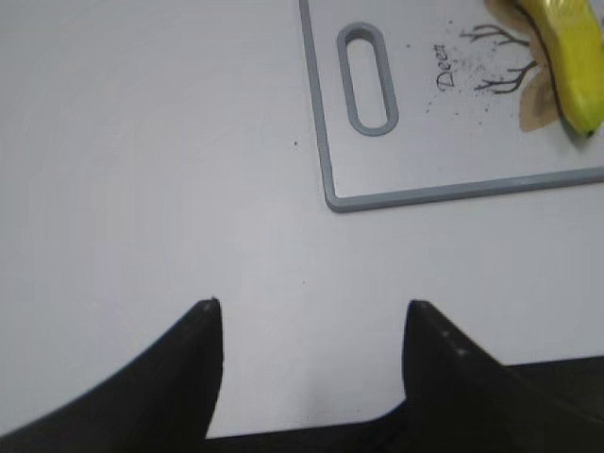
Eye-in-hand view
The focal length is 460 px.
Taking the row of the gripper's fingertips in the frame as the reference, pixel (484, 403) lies below it.
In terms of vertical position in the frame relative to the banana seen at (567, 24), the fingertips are further down.
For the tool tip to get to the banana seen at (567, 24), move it 201 mm right, 83 mm up and 293 mm forward.
